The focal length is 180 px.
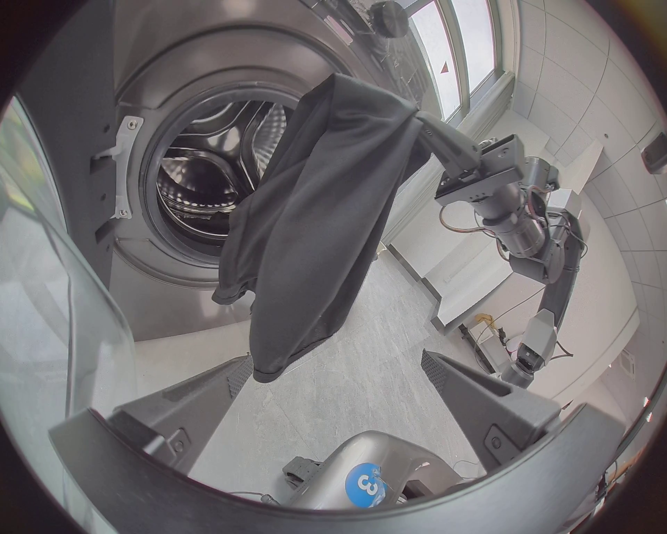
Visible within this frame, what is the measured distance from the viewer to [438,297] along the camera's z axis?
7.667 feet

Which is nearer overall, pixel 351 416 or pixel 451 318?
pixel 351 416

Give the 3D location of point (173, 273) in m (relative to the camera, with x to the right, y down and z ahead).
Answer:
(-0.292, 0.013, 0.263)

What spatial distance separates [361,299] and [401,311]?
1.602 feet

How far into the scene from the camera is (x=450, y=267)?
2.189m

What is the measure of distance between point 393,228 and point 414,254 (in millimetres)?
489

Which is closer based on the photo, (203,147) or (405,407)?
(203,147)

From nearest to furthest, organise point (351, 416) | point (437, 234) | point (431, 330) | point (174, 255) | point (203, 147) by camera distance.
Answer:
1. point (174, 255)
2. point (203, 147)
3. point (351, 416)
4. point (431, 330)
5. point (437, 234)

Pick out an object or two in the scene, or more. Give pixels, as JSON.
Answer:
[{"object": "garment", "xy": [320, 216]}]

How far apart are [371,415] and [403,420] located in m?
0.222

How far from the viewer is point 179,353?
0.376m

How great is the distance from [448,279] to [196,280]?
8.812 feet

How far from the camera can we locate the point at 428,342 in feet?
4.381

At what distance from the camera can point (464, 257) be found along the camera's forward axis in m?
2.065

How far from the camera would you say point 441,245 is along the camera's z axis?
81.56 inches

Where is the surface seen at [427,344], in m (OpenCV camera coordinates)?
(0.770, 0.633, 1.304)

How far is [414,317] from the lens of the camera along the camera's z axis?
1.524 m

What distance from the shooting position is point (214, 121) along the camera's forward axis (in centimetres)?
30.4
